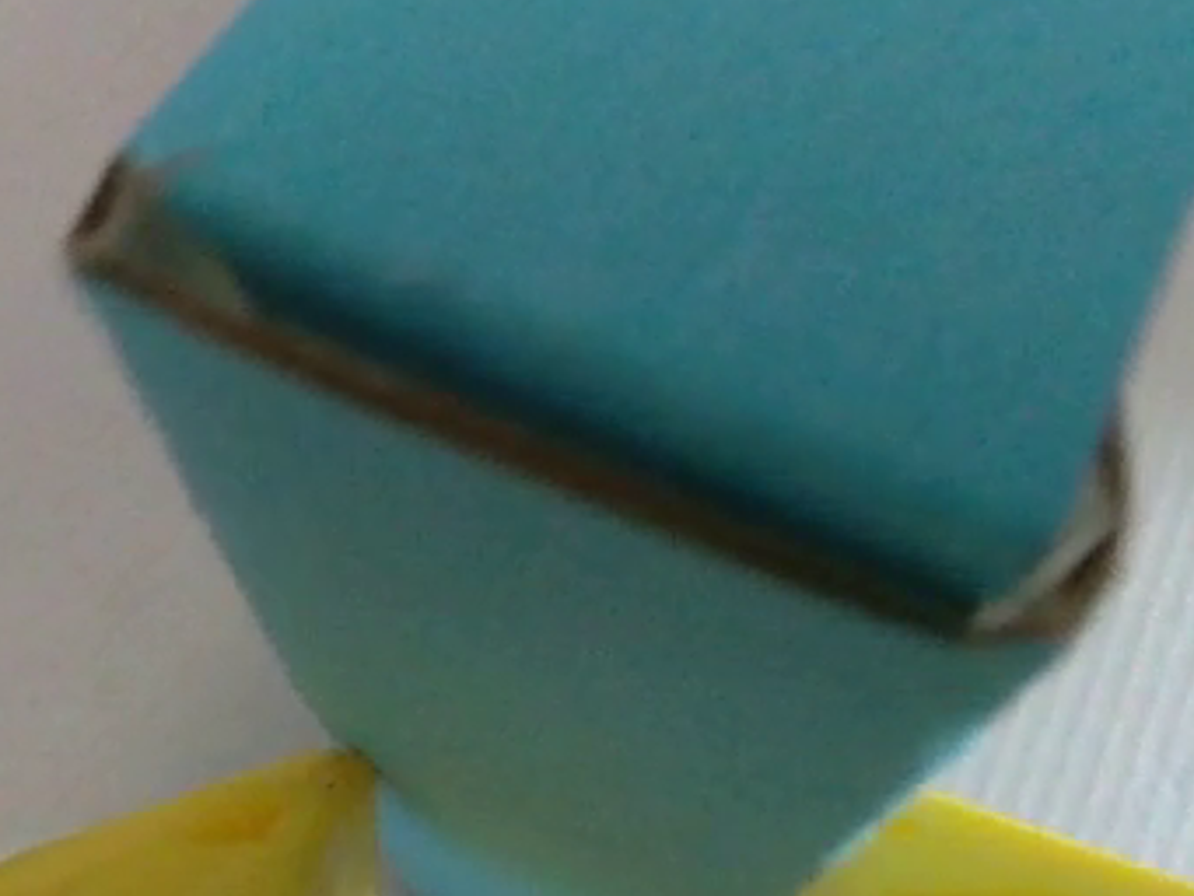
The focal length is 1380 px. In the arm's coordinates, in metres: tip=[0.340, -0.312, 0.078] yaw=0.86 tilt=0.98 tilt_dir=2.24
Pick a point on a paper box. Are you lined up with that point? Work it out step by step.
Paper box: pixel (796, 64)
Going straight down, the gripper lands at: (539, 818)
Error right in the image ≈ -0.011 m (measured in the arm's xy plane; from this camera angle, the point appears right of the landing spot)
Error up in the image ≈ 0.011 m
Image right, in the arm's axes = (cos(yaw), sin(yaw)) = (cos(0.86), sin(0.86)) = (0.652, 0.758)
Image up, in the arm's axes = (-sin(yaw), cos(yaw)) = (-0.758, 0.652)
Move = error right × image right + error up × image up = -0.011 × (0.652, 0.758) + 0.011 × (-0.758, 0.652) = (-0.016, -0.001) m
Goal = tip + move = (0.340, -0.312) + (-0.016, -0.001) = (0.324, -0.313) m
Distance to move = √((-0.016)² + (-0.001)²) = 0.016 m
Lined up (within 0.02 m)? 0.016 < 0.02, so yes
